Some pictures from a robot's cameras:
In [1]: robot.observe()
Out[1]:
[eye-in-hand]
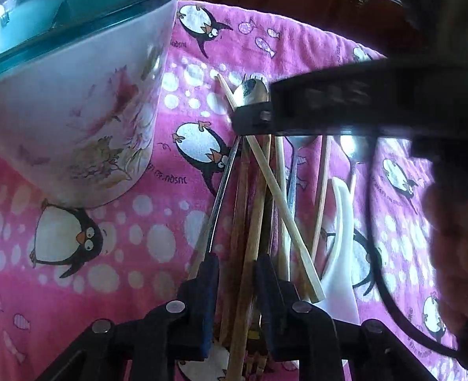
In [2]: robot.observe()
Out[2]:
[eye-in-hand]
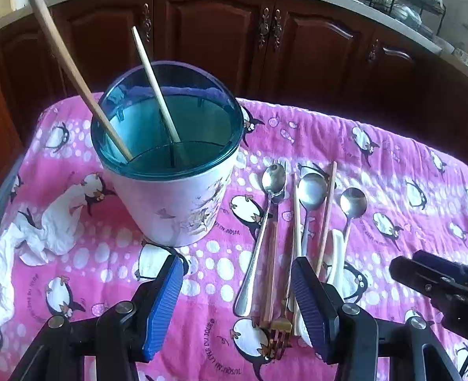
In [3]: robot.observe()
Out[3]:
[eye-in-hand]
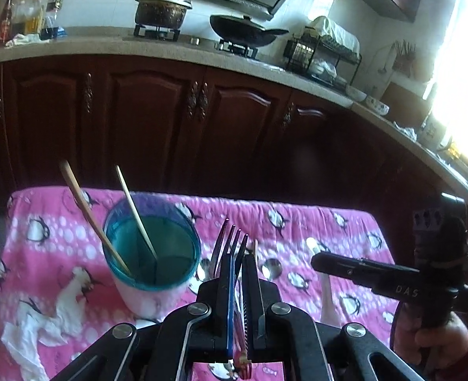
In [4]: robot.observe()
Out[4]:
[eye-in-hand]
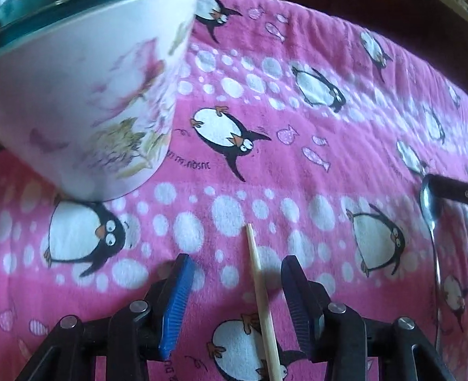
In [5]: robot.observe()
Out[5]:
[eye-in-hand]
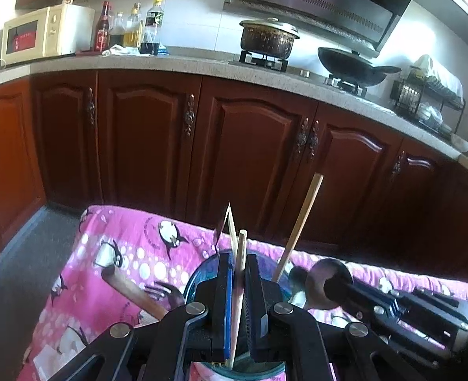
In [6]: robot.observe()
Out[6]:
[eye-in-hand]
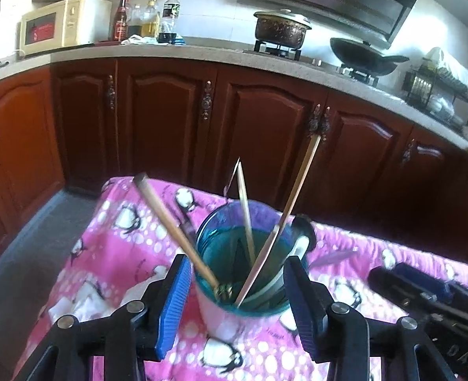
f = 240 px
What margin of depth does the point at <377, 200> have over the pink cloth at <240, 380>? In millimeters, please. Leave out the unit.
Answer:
760
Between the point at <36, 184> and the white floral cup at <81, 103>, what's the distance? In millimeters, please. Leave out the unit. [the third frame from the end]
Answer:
105
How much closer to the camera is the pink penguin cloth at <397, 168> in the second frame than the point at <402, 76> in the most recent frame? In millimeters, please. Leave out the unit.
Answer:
773
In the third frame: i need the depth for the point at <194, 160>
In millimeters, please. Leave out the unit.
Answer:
1061
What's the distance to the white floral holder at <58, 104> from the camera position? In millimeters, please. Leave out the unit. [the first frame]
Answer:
58
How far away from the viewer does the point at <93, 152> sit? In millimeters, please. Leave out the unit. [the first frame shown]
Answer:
90
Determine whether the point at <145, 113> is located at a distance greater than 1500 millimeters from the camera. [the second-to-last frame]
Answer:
no
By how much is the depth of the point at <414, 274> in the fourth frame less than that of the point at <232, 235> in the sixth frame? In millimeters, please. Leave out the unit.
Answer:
139
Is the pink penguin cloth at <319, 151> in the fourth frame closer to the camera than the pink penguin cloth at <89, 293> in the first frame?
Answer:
no
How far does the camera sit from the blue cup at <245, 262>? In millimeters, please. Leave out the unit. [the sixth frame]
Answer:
278
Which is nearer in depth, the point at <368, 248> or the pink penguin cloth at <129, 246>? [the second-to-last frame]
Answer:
pink penguin cloth at <129, 246>
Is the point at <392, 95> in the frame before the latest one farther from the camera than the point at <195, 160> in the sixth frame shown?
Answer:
yes
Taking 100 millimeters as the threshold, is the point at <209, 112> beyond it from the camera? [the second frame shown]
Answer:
yes
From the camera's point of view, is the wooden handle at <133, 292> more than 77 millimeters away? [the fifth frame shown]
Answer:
yes
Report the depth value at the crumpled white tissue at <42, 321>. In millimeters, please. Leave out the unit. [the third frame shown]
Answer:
209
